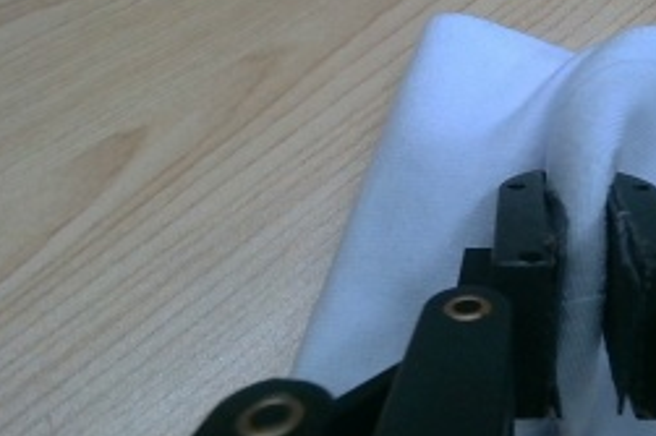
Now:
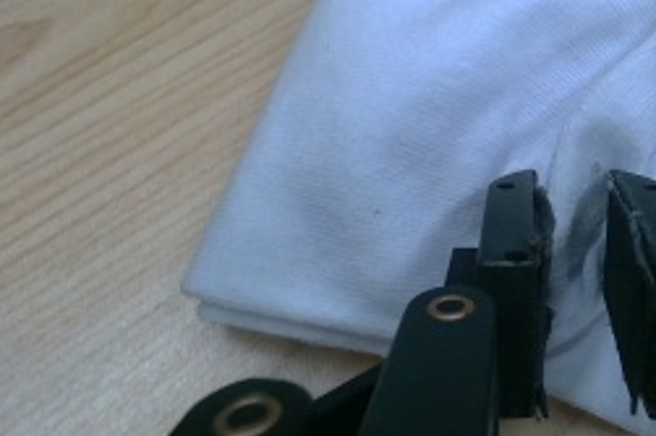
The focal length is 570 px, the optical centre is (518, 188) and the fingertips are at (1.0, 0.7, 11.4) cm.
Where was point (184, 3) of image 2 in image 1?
[266, 101]
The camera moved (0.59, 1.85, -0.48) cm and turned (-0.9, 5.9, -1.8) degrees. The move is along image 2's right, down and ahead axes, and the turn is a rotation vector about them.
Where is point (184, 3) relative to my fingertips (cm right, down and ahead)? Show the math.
Match in image 1: (266, 101)
Lens distortion: small
Corrected for the turn = (266, 101) rotated by (0.9, -5.9, 1.8) degrees = (195, 78)
Disparity in y = 78 − 3 = 75 px
Pixels from centre = 78 − 188 = -110 px
Depth = (focal length × move down − pixels from centre × move ahead) ÷ disparity = (570 × 1.85 − (-110) × (-0.48)) ÷ 75 = (1054.5 − 52.8) ÷ 75 = 1001.7 ÷ 75 = 13.4 cm
Right of the camera = (x − centre x) × depth ÷ focal length = (184 − 518) × 13.4 ÷ 570 = -7.9 cm
Down from the camera = (y − centre y) × depth ÷ focal length = (3 − 188) × 13.4 ÷ 570 = -4.3 cm
From the fingertips = (right, down, depth) − fingertips = (-7.9, -4.3, 13.4) − (1.0, 0.7, 11.4) = (-8.9, -5.0, 2.0) cm
Is that point where the fingertips would close? no
